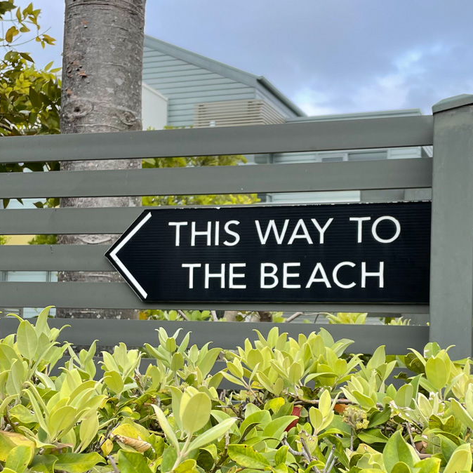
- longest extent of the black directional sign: 85 cm
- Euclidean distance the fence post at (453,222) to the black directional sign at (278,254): 46 cm
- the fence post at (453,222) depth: 243 cm
